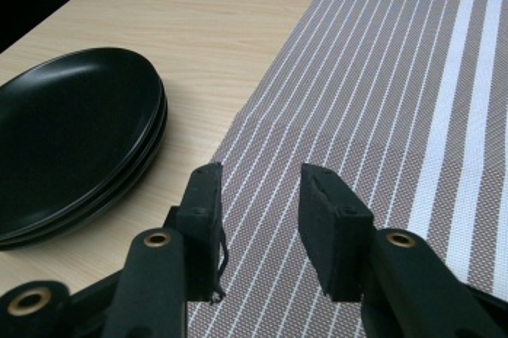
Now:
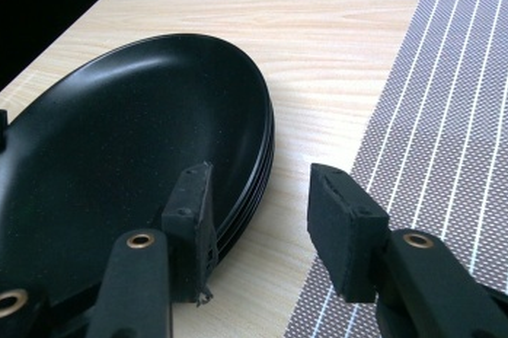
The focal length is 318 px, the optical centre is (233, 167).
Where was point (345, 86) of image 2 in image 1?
[229, 91]
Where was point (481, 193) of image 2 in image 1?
[288, 159]
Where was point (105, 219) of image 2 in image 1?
[46, 179]
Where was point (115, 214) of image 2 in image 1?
[54, 176]
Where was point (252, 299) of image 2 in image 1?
[142, 226]
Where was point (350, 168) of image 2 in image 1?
[218, 145]
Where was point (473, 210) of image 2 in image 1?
[281, 169]
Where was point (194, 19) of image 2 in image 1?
[133, 34]
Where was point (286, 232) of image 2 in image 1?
[171, 185]
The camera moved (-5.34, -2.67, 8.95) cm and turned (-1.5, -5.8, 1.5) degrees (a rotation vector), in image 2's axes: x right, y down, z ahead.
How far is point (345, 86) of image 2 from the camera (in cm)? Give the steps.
Same point in image 1: (229, 91)
Lens distortion: small
With the camera's turn undone = (229, 91) rotated by (1.5, 5.8, -1.5) degrees = (259, 82)
Parallax in x = 259 - 345 = -86 px
Pixels from centre = 259 - 233 = 26 px
Depth = (focal length * move right - pixels from centre * move ahead) / parallax = (318 * (-5.34) - 26 * 8.95) / (-86) = (-1698.12 - 232.7) / (-86) = -1930.82 / (-86) = 22.5 cm
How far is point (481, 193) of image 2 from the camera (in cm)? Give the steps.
Same point in image 1: (288, 159)
Lens distortion: small
With the camera's turn undone = (288, 159) rotated by (1.5, 5.8, -1.5) degrees = (322, 148)
Parallax in x = 322 - 481 = -159 px
Pixels from centre = 322 - 233 = 89 px
Depth = (focal length * move right - pixels from centre * move ahead) / parallax = (318 * (-5.34) - 89 * 8.95) / (-159) = (-1698.12 - 796.55) / (-159) = -2494.67 / (-159) = 15.7 cm
